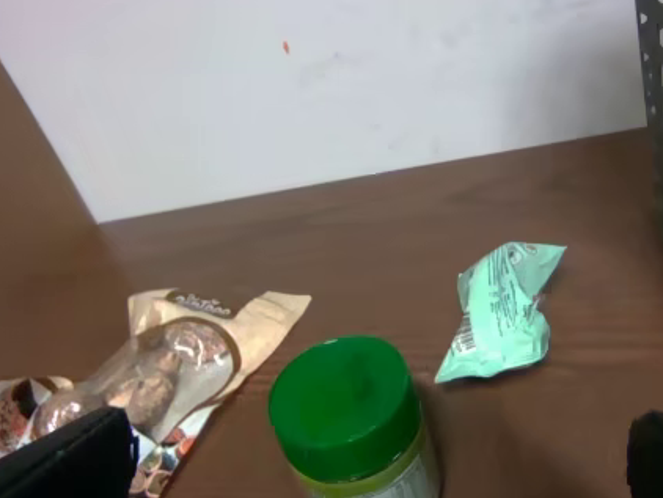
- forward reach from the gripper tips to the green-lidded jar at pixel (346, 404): 3.9 inches.
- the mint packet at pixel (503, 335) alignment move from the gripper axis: Right: 2.8 inches / down: 3.8 inches.
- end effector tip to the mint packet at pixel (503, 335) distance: 8.3 inches.
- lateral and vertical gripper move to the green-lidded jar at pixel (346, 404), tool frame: Left: 0.5 inches / down: 3.2 inches.
